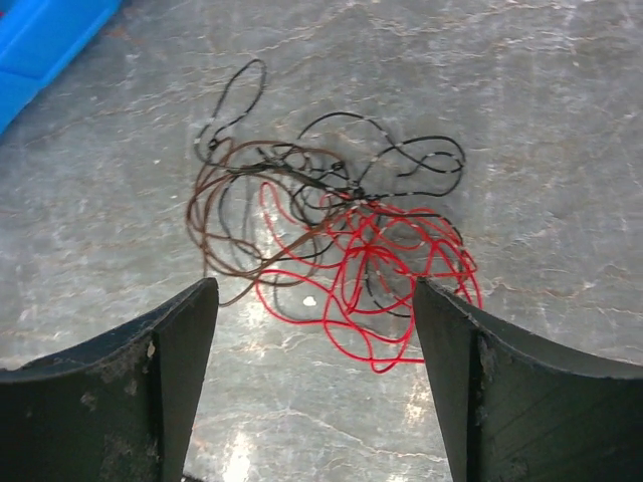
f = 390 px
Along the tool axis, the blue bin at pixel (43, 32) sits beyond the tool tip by 5.7 inches.
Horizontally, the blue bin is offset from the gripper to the left.
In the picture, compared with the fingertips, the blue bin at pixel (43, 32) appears higher.
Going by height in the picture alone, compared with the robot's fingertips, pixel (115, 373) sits lower.
